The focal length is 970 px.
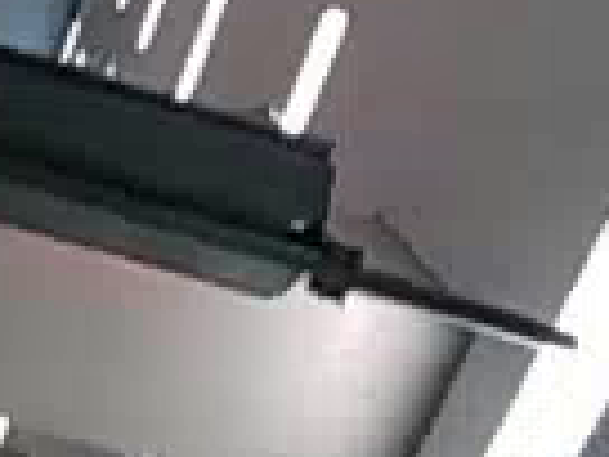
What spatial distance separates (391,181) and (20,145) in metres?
2.053

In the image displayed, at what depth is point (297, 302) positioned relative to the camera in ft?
8.681

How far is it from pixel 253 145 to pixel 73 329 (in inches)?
37.10

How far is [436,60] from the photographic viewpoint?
138.15 inches

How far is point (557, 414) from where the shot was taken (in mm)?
2452

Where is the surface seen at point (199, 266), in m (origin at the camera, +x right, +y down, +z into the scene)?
(-0.203, 0.071, 1.859)

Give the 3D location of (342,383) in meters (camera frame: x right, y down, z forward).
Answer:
(0.083, 0.408, 2.767)

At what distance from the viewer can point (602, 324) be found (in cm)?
240.5

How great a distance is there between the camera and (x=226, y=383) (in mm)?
2682

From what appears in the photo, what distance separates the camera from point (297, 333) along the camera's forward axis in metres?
2.679

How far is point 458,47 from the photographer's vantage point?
340.9 centimetres

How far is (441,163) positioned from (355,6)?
125.8cm

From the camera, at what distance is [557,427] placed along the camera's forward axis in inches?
96.02

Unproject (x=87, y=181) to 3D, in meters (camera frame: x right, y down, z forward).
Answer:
(-0.385, -0.081, 1.697)

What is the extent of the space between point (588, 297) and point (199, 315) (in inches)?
36.24

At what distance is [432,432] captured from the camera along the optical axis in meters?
2.877

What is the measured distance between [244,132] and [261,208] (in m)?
0.146
